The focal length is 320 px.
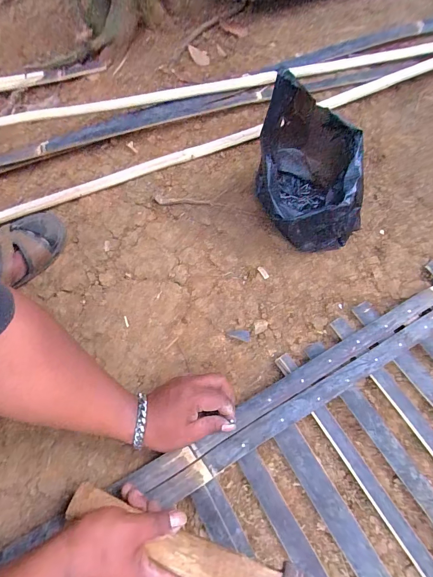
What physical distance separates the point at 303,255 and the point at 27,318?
411 millimetres

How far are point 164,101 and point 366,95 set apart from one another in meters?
0.409

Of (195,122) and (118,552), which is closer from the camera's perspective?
(118,552)

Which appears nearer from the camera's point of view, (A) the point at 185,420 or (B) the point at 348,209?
(A) the point at 185,420

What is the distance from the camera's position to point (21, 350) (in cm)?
28.1

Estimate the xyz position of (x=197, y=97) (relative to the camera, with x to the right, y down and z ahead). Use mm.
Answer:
(-39, -387, 645)

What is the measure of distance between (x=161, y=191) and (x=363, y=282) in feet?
1.249

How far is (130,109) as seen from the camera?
0.635m

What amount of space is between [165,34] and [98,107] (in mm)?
284

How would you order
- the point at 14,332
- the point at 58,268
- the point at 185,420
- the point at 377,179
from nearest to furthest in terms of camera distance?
the point at 14,332, the point at 185,420, the point at 58,268, the point at 377,179

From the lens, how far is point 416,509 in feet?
1.286

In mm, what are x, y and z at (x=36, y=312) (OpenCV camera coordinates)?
(-169, 22, 298)

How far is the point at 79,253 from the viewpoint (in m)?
0.533

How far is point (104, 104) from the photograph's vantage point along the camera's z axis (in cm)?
61.9

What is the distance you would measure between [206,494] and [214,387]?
0.130m

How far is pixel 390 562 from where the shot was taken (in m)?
0.371

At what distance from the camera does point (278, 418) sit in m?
0.421

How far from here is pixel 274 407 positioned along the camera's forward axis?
1.400ft

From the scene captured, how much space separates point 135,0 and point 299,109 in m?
0.573

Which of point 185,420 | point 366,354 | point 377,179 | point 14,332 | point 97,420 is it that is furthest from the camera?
point 377,179

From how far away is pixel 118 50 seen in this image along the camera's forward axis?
746 millimetres

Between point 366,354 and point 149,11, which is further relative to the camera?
point 149,11

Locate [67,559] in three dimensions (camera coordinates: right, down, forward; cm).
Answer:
(-13.5, 24.6, 28.9)
